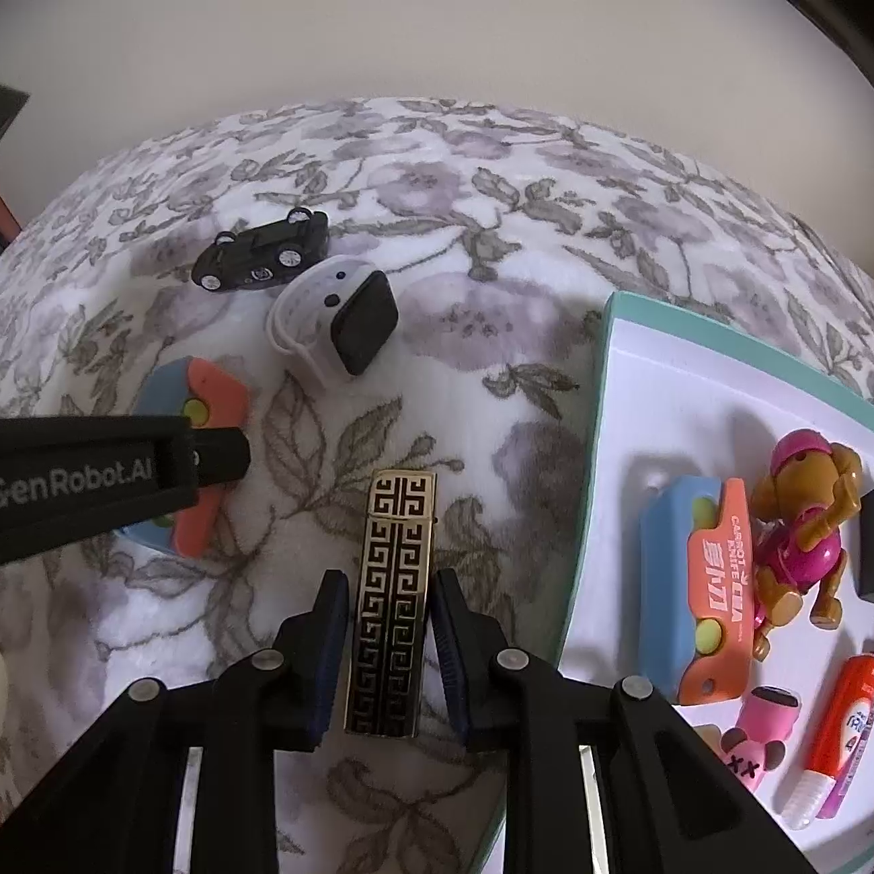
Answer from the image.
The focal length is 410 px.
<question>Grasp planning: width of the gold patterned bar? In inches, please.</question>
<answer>Just about 0.7in.</answer>
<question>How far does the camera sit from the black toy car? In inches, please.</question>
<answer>Looks like 6.5in.</answer>
